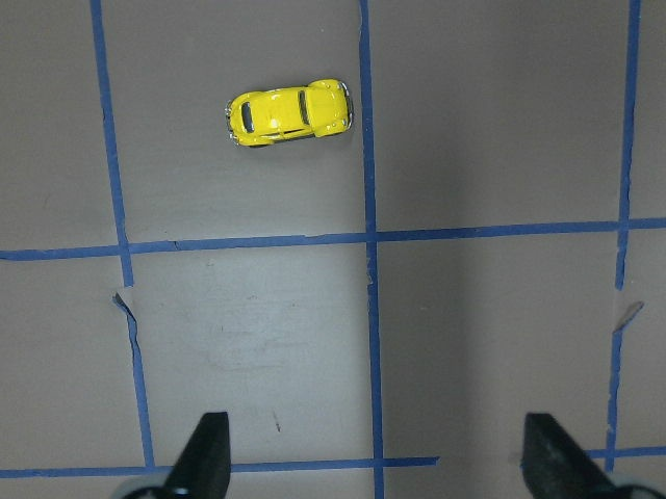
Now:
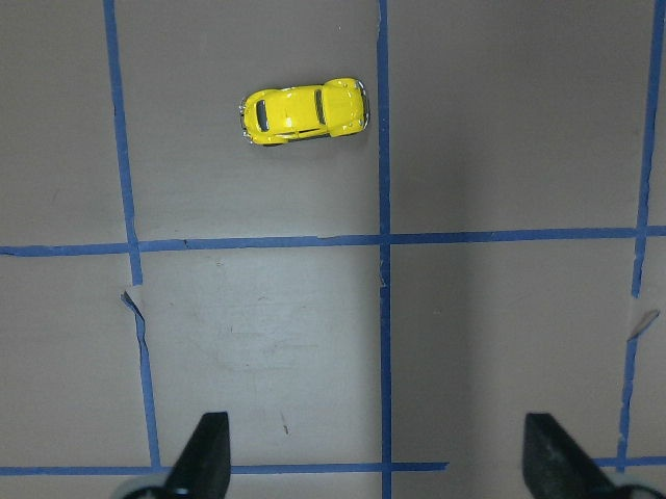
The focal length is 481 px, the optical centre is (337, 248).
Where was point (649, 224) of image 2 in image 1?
[631, 217]
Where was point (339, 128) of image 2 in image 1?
[323, 128]
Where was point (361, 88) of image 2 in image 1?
[344, 89]
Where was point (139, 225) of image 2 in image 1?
[130, 227]
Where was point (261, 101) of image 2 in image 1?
[246, 103]
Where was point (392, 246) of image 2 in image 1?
[379, 244]
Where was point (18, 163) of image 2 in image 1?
[9, 169]
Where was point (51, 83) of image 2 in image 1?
[41, 90]
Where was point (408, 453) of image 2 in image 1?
[400, 449]
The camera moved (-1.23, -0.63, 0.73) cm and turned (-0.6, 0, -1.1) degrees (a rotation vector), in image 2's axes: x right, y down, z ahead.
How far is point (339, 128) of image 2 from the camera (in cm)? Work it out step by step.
Same point in image 1: (323, 128)
Lens distortion: small
With the camera's turn undone = (323, 128) rotated by (0.6, 0, 1.1) degrees = (325, 122)
Shift in x = 325 - 339 = -14 px
Pixels from centre = 325 - 337 = -12 px
Depth = (focal length * move right - pixels from centre * move ahead) / shift = (481 * (-1.23) - (-12) * 0.73) / (-14) = (-591.63 - (-8.76)) / (-14) = -582.87 / (-14) = 41.6 cm
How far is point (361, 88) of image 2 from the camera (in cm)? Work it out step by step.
Same point in image 1: (344, 89)
Lens distortion: small
With the camera's turn undone = (344, 89) rotated by (0.6, 0, 1.1) degrees = (347, 84)
Shift in x = 347 - 361 = -14 px
Pixels from centre = 347 - 337 = 10 px
Depth = (focal length * move right - pixels from centre * move ahead) / shift = (481 * (-1.23) - 10 * 0.73) / (-14) = (-591.63 - 7.3) / (-14) = -598.93 / (-14) = 42.8 cm
